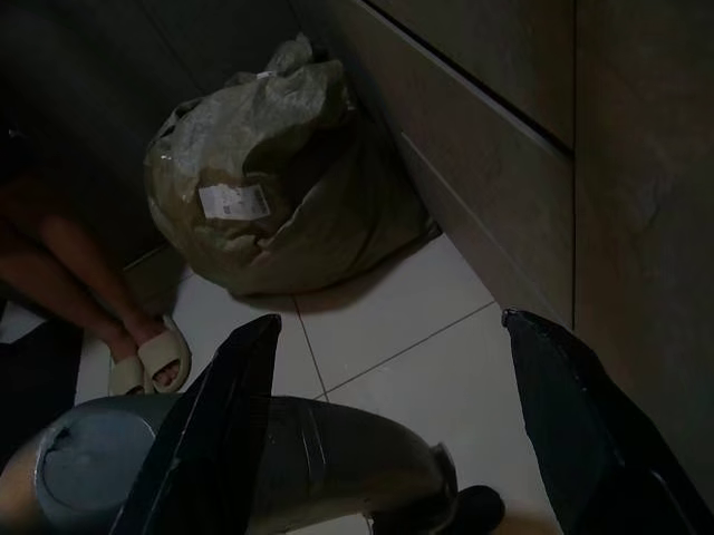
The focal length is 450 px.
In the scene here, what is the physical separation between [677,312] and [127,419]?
1.116 feet

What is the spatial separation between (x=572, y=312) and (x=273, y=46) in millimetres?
912

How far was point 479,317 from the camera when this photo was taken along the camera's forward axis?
0.843 meters

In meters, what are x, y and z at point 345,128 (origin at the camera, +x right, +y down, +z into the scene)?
(-0.019, -0.235, 0.822)

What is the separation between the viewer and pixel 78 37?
940 millimetres

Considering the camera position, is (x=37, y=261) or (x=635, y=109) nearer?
(x=635, y=109)

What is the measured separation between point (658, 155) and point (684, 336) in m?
0.140

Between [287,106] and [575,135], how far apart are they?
554 millimetres

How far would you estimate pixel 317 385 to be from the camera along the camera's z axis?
86.9 centimetres

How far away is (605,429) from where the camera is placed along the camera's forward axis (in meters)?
0.072

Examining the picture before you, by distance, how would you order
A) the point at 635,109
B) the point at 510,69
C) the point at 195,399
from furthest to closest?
the point at 510,69 > the point at 635,109 > the point at 195,399

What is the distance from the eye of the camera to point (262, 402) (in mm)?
96

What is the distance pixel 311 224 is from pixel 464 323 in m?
0.339

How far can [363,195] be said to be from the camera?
0.861m

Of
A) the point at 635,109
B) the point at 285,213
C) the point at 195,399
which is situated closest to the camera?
the point at 195,399

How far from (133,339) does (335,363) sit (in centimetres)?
56.6

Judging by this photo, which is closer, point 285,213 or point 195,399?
point 195,399

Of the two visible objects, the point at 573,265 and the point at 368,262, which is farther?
the point at 368,262

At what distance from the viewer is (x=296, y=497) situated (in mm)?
286

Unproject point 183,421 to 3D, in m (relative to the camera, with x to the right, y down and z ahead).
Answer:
(-0.029, 0.027, 0.075)

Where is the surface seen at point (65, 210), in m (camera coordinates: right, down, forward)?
(-0.644, -0.105, 1.000)

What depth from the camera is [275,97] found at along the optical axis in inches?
30.19

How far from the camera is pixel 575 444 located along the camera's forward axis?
7.8cm
